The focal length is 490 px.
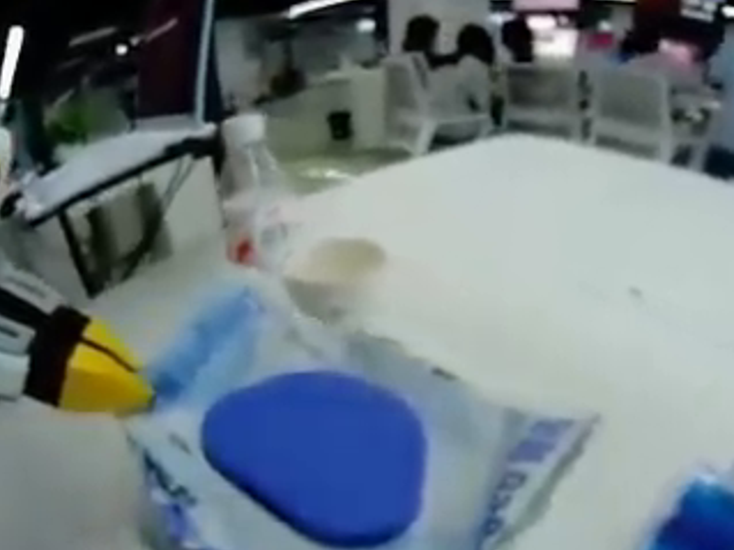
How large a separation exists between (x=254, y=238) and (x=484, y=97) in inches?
96.49

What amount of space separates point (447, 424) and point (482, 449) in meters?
0.020

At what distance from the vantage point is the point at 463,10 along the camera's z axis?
4553mm

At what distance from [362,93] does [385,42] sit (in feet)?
4.064

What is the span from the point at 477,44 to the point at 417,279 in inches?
97.03

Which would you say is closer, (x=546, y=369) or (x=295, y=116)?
(x=546, y=369)

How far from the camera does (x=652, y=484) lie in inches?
8.54

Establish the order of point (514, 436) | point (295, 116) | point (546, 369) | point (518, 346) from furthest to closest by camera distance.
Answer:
1. point (295, 116)
2. point (518, 346)
3. point (546, 369)
4. point (514, 436)

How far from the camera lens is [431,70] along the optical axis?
8.179ft

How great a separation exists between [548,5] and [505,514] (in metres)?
3.638

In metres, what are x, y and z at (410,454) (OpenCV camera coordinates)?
(0.015, 0.066, 0.171)

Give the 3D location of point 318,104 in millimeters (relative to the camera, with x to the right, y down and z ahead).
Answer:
(-561, -1828, 4990)

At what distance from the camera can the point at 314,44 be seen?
5.129 m

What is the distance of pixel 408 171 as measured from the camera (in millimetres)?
831

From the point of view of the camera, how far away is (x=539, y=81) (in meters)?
2.508

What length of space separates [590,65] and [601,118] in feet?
0.992

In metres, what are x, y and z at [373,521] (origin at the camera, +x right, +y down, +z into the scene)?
(0.000, 0.081, 0.147)

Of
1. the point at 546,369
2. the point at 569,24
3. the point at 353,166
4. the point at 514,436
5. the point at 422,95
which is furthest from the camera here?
the point at 353,166

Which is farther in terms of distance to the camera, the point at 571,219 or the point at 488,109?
the point at 488,109

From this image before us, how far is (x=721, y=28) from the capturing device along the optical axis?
2.204 m

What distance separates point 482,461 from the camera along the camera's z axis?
16.0cm

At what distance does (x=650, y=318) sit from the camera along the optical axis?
1.182ft

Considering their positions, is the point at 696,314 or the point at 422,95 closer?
the point at 696,314
